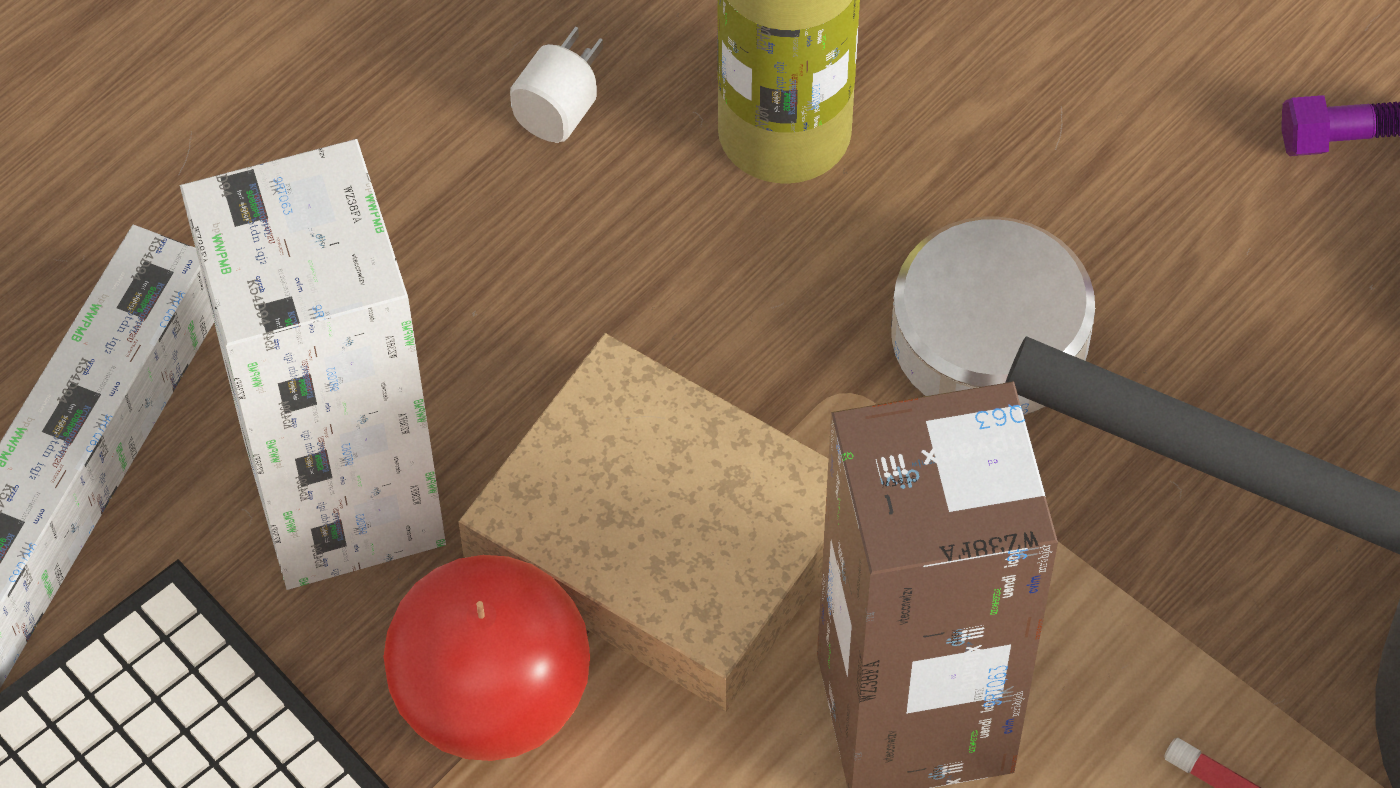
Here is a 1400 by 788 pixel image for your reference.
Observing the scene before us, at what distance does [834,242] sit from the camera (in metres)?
1.481

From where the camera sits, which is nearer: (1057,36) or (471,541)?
(471,541)

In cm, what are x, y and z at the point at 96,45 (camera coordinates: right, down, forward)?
(-27.4, -15.8, 153.5)

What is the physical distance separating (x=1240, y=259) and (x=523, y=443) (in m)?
0.329

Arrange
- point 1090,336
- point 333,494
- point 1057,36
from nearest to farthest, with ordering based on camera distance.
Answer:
1. point 333,494
2. point 1090,336
3. point 1057,36

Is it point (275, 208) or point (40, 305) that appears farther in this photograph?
point (40, 305)

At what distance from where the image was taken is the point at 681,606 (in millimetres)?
1355

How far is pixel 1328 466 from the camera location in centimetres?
128.6

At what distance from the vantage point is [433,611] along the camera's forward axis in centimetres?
131.2

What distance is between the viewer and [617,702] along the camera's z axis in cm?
137.1

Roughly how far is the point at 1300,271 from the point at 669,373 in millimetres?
285

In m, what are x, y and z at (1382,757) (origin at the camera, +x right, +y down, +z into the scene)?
(0.274, 0.146, 1.356)

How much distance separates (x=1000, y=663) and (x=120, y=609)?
1.207 ft

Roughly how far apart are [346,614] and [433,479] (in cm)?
7.7

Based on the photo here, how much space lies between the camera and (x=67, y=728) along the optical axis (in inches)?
53.05

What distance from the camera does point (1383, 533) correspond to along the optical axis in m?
1.282

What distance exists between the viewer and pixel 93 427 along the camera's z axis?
1.384 metres
